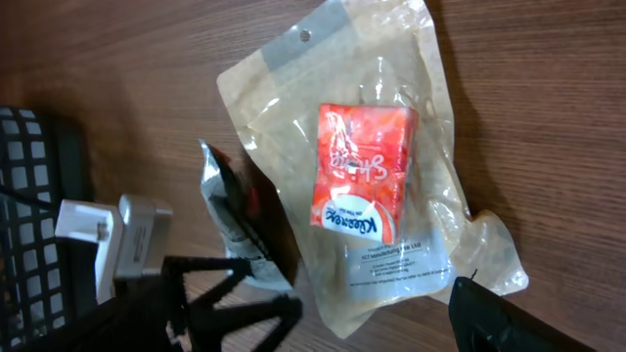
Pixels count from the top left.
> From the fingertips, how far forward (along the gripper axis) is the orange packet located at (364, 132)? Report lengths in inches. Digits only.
4
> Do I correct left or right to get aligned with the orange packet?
right
